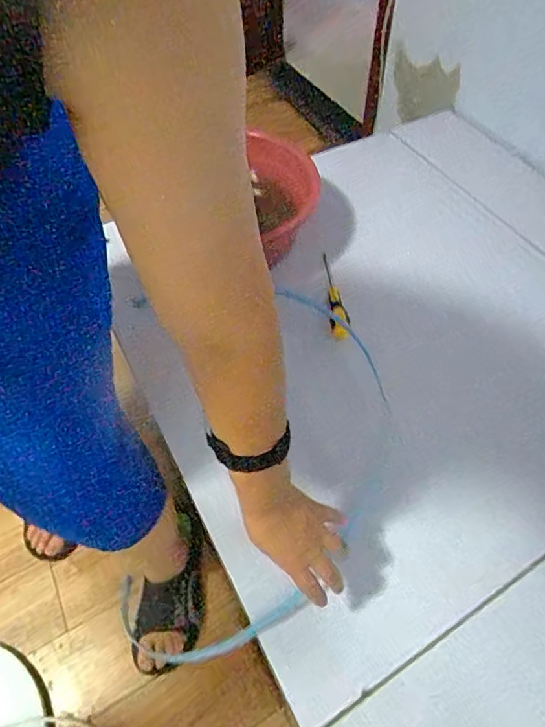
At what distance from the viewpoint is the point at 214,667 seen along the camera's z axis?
905 mm

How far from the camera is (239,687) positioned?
34.91 inches

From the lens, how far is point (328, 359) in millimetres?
818

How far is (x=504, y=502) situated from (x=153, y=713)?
667 millimetres

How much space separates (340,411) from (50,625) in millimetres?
650

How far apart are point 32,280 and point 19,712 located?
2.420 feet

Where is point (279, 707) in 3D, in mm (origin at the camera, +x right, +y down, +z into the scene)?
(14, 560, 865)

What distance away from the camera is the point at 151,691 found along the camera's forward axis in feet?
2.905

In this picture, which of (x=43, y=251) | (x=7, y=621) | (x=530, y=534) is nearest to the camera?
(x=43, y=251)

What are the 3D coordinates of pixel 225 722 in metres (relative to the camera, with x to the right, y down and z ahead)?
(-0.073, 0.579, 0.865)

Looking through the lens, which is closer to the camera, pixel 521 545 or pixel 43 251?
pixel 43 251

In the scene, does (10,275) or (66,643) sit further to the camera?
(66,643)

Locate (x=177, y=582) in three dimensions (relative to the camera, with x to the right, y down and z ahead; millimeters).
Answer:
(-164, 381, 921)

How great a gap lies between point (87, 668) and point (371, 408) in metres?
0.655

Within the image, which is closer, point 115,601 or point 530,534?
point 530,534

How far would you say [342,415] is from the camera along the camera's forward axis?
0.791 metres

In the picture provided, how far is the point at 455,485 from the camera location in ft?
2.263

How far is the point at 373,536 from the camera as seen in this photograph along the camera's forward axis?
675mm

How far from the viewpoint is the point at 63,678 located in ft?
2.922

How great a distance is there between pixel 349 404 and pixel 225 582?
1.280 ft

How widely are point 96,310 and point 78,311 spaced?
1.8 cm

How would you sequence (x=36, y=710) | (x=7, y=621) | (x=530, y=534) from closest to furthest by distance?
(x=530, y=534) → (x=36, y=710) → (x=7, y=621)

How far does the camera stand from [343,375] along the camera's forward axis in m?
0.799
